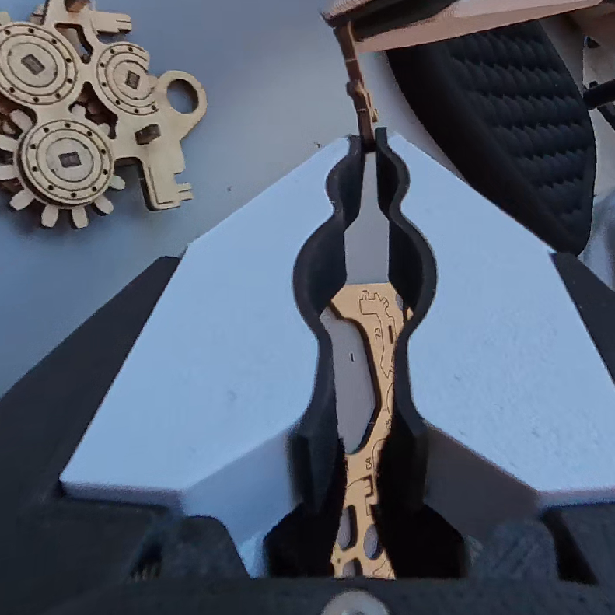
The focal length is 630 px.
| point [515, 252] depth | 93 millimeters |
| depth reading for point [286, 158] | 202 millimeters |
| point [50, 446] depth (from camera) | 76 millimeters |
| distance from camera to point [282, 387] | 79 millimeters |
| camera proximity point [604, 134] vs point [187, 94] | point [187, 94] |
